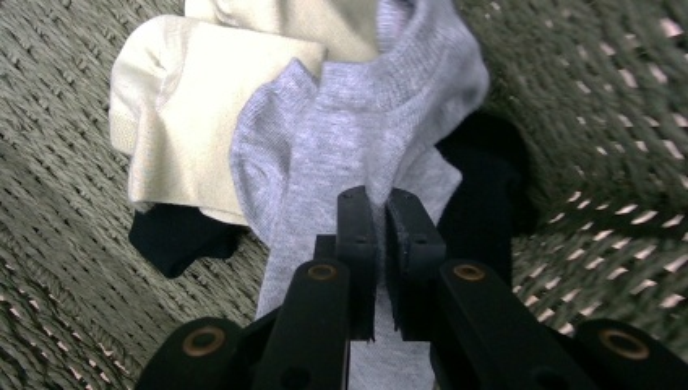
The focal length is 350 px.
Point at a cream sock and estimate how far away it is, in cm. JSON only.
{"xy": [193, 65], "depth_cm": 14.7}
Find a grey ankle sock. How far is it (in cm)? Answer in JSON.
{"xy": [339, 134], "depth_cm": 10.0}
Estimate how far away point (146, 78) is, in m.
0.162
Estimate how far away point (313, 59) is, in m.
0.143
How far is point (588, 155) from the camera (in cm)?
14.3
